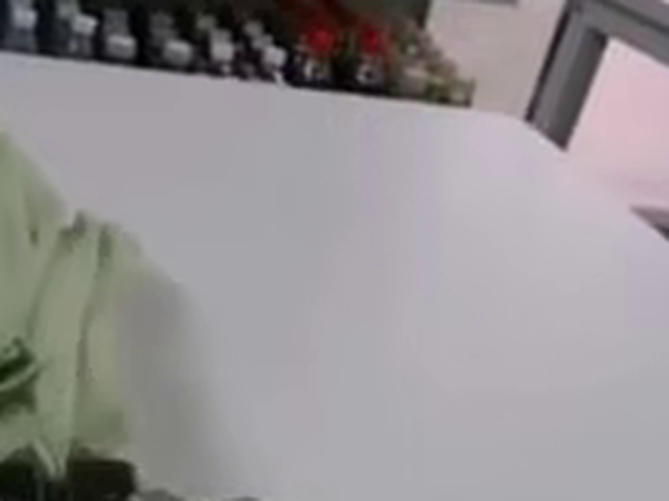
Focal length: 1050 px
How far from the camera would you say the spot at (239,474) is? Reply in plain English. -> I'd estimate 29.6 centimeters.
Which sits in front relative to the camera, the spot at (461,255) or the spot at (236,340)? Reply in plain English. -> The spot at (236,340) is the nearer one.
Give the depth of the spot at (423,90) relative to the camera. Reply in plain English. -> Roughly 162.3 centimeters from the viewpoint.
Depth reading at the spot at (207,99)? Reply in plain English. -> 58.7 centimeters from the camera.
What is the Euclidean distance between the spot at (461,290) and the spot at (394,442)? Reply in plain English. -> Just about 12.5 centimeters.
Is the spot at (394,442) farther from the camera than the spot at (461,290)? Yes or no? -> no
